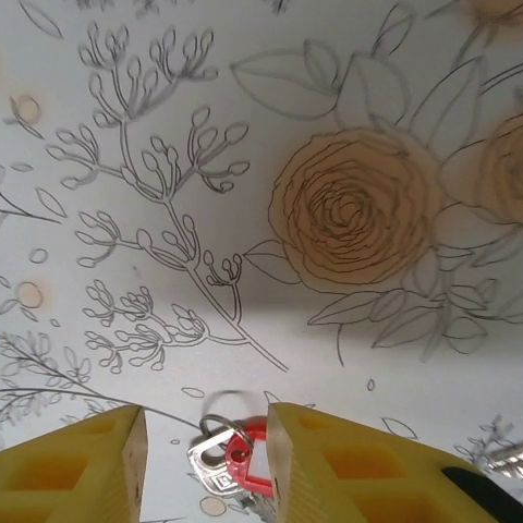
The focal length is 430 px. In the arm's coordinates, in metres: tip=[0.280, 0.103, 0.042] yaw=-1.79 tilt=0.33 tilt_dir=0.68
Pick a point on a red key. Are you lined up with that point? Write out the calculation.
Red key: pixel (233, 455)
Where the gripper would land: (232, 362)
Offset right in the image ≈ 0.001 m
Offset up in the image ≈ -0.031 m
Image right, in the arm's axes = (cos(yaw), sin(yaw)) = (cos(-1.79), sin(-1.79)) = (-0.217, -0.976)
Image up, in the arm's axes = (-sin(yaw), cos(yaw)) = (0.976, -0.217)
Move = offset right * image right + offset up * image up = 0.001 * (-0.217, -0.976) + (-0.031) * (0.976, -0.217) = (-0.030, 0.006) m
Target = tip + move = (0.280, 0.103) + (-0.030, 0.006) = (0.250, 0.109) m
Length of the move = sqrt((-0.030)^2 + 0.006^2) = 0.031 m
Lined up (within 0.02 m)? 0.031 >= 0.02, so no
